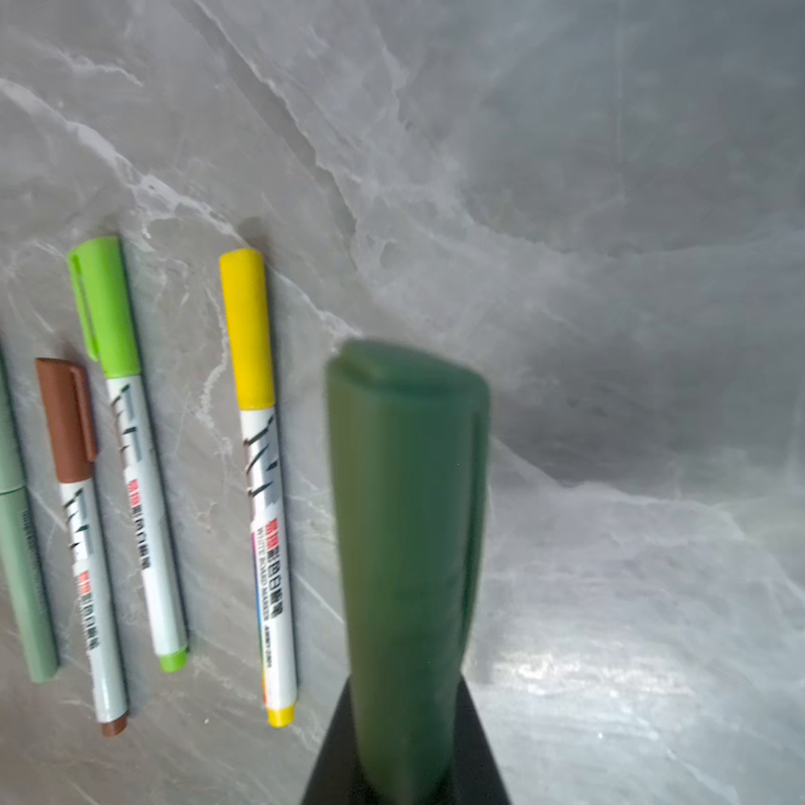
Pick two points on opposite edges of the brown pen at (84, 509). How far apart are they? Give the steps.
Actual size ≈ 14.1 cm
Opposite edges: (59, 360), (122, 730)
Size in the image = √((122 − 59)² + (730 − 360)²) = 375 px
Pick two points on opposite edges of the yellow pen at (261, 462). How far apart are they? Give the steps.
Actual size ≈ 14.2 cm
Opposite edges: (240, 249), (287, 724)
Size in the image = √((287 − 240)² + (724 − 249)²) = 477 px
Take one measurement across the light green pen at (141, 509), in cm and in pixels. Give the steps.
Actual size ≈ 14.1 cm
Opposite edges: (91, 240), (172, 671)
Size in the image = √((172 − 91)² + (671 − 240)²) = 439 px
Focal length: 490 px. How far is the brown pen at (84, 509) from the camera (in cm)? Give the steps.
Depth = focal length × actual size ÷ size in the image = 490 × 14.1 ÷ 375 = 18.4 cm
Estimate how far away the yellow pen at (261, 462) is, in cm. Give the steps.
Depth = focal length × actual size ÷ size in the image = 490 × 14.2 ÷ 477 = 14.6 cm
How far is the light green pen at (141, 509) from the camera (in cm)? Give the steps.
Depth = focal length × actual size ÷ size in the image = 490 × 14.1 ÷ 439 = 15.7 cm
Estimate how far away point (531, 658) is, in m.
0.137
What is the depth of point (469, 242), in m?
0.123
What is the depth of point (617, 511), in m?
0.122
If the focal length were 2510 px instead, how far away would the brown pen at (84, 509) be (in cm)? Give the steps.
Depth = focal length × actual size ÷ size in the image = 2510 × 14.1 ÷ 375 = 94.4 cm
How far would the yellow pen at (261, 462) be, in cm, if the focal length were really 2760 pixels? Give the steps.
Depth = focal length × actual size ÷ size in the image = 2760 × 14.2 ÷ 477 = 82.2 cm
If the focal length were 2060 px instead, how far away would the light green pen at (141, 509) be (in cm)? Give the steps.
Depth = focal length × actual size ÷ size in the image = 2060 × 14.1 ÷ 439 = 66.2 cm
